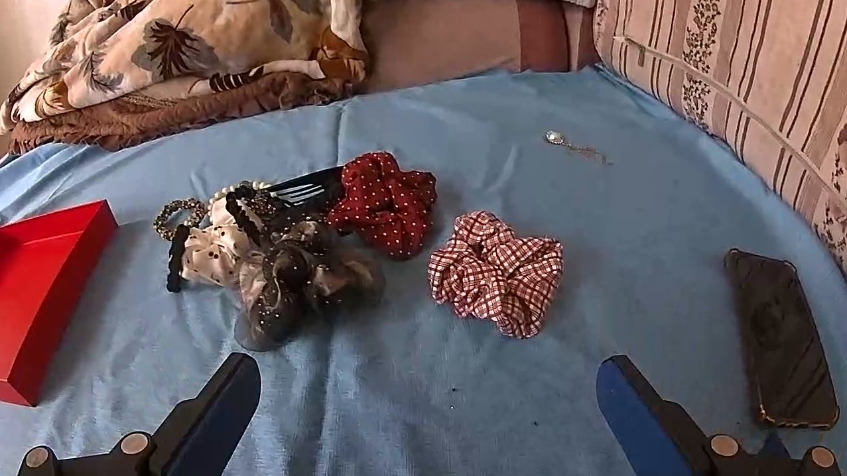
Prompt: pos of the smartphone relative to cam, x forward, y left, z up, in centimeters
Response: (19.8, -23.1, -7.2)

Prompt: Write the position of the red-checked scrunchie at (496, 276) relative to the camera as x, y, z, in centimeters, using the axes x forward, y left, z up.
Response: (23.3, -3.9, -2.2)

